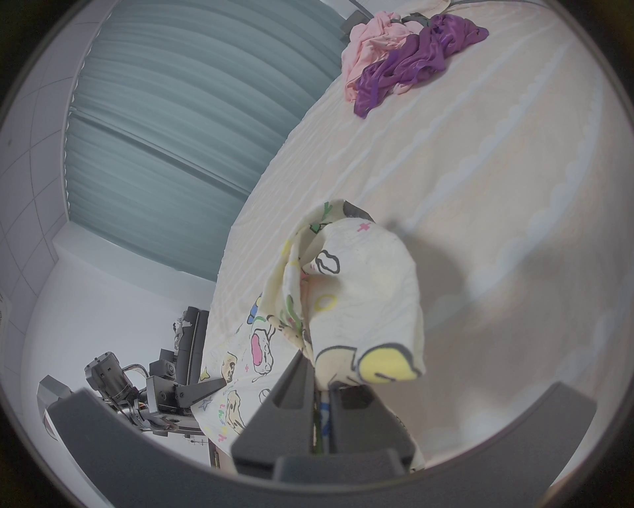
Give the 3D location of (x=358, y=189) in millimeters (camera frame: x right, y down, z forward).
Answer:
(53, -84, 209)

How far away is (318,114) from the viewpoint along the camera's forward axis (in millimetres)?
600

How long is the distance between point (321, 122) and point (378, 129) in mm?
388

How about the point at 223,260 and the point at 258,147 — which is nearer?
the point at 223,260

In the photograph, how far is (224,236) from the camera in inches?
72.57

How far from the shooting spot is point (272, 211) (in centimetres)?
49.7

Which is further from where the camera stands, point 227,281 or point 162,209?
point 162,209

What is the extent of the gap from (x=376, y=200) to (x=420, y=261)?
87 millimetres

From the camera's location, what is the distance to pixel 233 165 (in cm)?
132.9

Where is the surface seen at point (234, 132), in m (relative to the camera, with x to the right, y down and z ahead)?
(-0.671, -0.994, 1.137)

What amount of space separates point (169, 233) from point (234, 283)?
71.96 inches

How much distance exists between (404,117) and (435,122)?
60 mm

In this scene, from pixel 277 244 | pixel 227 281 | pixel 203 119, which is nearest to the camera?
pixel 277 244

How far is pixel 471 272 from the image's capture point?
0.087 meters

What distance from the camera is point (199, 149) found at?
1149mm

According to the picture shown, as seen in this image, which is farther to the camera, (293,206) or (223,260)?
(223,260)

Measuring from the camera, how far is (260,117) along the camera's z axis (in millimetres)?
1096

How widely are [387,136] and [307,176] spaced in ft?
0.691

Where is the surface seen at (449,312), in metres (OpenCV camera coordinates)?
(0.086, 0.037, 0.090)

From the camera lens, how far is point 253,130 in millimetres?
1158

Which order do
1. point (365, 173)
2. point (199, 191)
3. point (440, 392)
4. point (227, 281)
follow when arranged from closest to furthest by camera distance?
point (440, 392) → point (365, 173) → point (227, 281) → point (199, 191)

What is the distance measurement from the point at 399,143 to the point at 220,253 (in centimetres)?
227.7

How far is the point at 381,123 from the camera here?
8.72 inches
